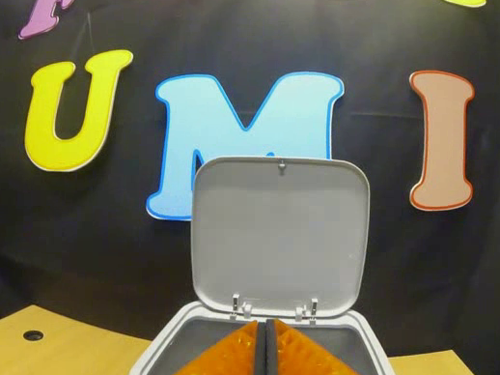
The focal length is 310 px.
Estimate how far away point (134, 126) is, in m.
0.54
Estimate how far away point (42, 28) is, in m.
0.57
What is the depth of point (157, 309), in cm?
57.8
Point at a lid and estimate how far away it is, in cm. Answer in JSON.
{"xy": [282, 208], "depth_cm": 30.1}
